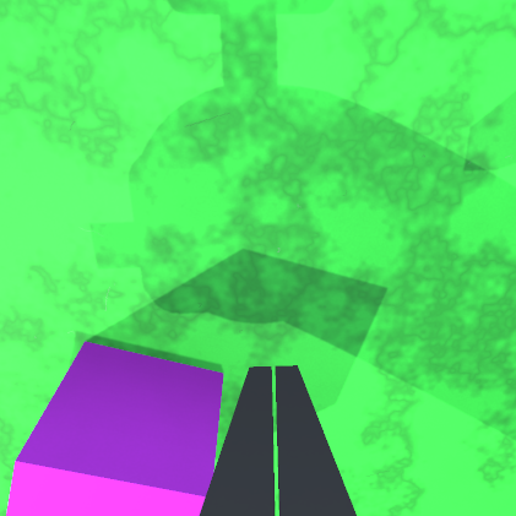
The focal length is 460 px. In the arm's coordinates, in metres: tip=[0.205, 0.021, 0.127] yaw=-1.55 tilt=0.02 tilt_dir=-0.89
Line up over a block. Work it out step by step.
Block: pixel (121, 439)
Where the gripper would land: (267, 271)
Offset right in the picture ≈ -0.043 m
Offset up in the picture ≈ -0.032 m
Picture right, in the arm's axes = (cos(yaw), sin(yaw)) = (cos(-1.55), sin(-1.55)) = (0.021, -1.000)
Picture up, in the arm's axes = (-sin(yaw), cos(yaw)) = (1.000, 0.021)
Move = offset right × picture right + offset up × picture up = -0.043 × (0.021, -1.000) + (-0.032) × (1.000, 0.021) = (-0.033, 0.042) m
New position = tip + move = (0.205, 0.021) + (-0.033, 0.042) = (0.172, 0.063) m
Length of the move = √((-0.033)² + 0.042²) = 0.053 m
Lined up to begin with (within 0.02 m)? 0.053 ≥ 0.02, so no
